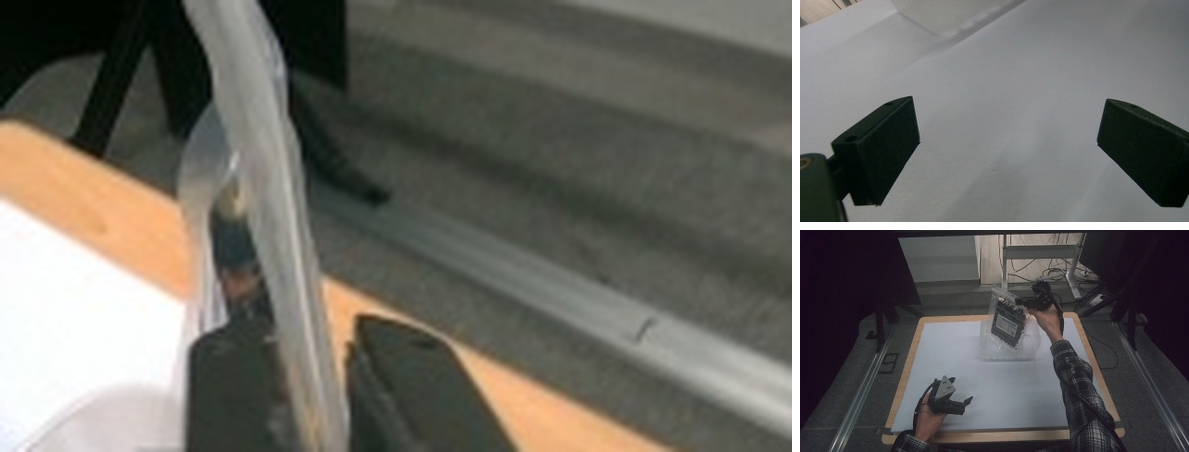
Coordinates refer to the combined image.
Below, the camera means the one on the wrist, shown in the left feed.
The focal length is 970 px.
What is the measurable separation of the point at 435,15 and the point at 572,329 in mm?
806

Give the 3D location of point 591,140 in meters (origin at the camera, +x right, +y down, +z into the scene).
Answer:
(0.290, -0.127, 1.586)

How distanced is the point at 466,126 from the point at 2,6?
749 millimetres

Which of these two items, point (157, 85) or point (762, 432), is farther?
point (157, 85)

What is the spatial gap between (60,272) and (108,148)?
47.28 inches

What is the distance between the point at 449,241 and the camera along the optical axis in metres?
1.428

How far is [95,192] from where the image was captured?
0.521 m

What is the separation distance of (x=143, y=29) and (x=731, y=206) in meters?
0.888

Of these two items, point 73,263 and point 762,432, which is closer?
point 73,263

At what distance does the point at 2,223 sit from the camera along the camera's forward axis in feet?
1.579

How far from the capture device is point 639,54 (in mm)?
1740

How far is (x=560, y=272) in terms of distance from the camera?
4.505 ft

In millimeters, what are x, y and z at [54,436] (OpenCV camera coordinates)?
(-101, 62, 271)

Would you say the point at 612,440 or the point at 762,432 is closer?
the point at 612,440

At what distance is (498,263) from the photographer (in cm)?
138.8

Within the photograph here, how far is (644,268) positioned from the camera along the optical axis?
4.504 ft

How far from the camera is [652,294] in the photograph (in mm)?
1335

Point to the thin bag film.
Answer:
(245, 60)
